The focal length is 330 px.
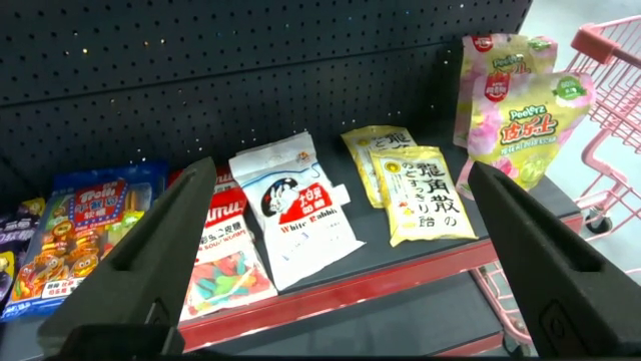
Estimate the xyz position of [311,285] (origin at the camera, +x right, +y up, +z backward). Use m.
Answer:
(-0.011, -0.134, -0.448)

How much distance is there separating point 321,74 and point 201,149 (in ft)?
0.81

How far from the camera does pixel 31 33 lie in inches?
15.84

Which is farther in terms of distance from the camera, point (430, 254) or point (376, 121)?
point (376, 121)

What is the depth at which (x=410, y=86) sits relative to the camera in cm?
61.5

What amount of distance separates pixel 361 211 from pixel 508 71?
13.96 inches

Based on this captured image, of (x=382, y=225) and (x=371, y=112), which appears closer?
(x=382, y=225)

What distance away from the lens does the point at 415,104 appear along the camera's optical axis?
650 mm

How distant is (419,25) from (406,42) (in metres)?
0.03

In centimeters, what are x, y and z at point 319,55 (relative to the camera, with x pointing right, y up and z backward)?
(0.0, 20.9, -52.4)

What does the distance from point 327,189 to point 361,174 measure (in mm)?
94

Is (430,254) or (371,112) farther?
(371,112)

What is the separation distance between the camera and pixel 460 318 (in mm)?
812

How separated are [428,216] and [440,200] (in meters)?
0.04

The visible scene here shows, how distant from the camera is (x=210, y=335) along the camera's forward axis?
1.397 ft

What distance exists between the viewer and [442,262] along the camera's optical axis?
1.616 ft

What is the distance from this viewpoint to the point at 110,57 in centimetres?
44.2

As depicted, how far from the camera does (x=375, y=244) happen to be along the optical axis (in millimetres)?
491

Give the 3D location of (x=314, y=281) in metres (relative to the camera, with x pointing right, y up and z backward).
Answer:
(-0.007, -0.129, -0.451)

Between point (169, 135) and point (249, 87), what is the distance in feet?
0.52

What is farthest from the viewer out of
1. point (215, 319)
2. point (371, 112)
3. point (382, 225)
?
point (371, 112)

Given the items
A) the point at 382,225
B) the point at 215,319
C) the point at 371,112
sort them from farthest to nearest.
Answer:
the point at 371,112
the point at 382,225
the point at 215,319

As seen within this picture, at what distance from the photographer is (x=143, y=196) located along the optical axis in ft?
1.68
